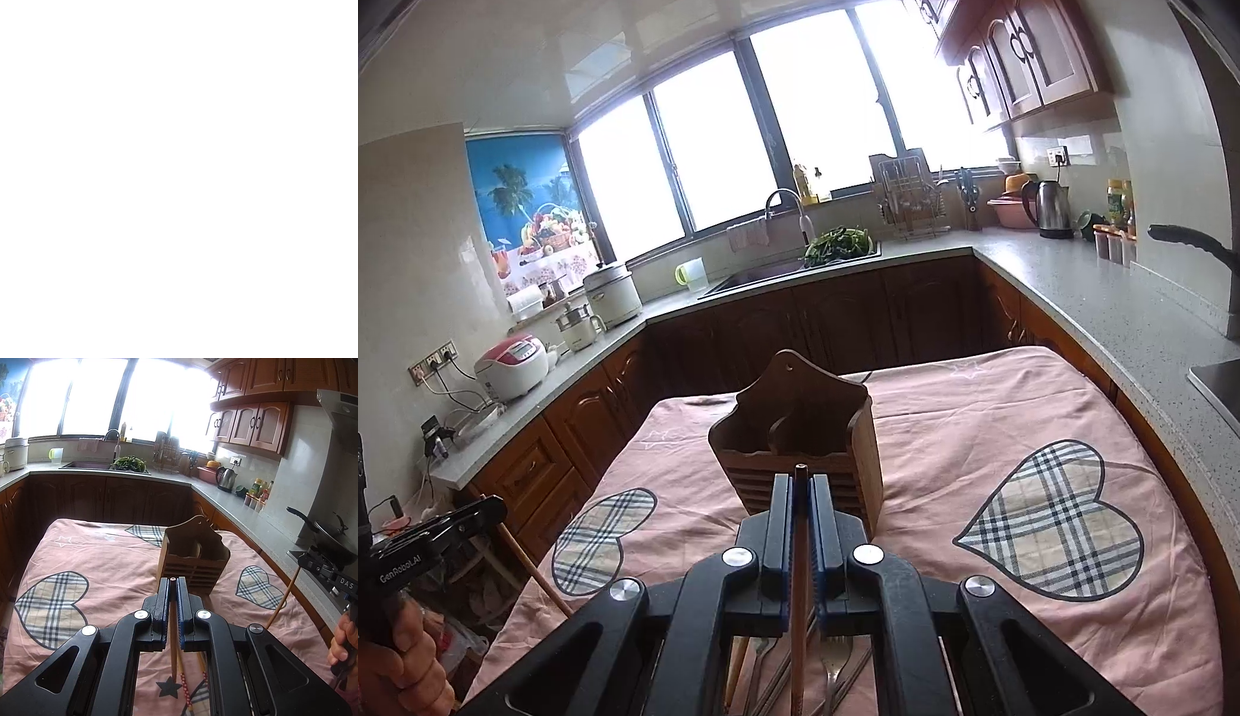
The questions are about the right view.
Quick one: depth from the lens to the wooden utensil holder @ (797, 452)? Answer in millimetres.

approx. 316 millimetres

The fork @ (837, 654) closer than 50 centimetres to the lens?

yep

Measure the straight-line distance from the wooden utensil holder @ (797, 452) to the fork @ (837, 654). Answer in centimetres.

approx. 18.4 centimetres

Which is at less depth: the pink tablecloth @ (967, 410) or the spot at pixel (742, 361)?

the pink tablecloth @ (967, 410)

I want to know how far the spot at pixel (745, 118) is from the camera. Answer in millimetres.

approx. 1788 millimetres

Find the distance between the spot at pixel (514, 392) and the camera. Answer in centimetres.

approx. 107.0 centimetres

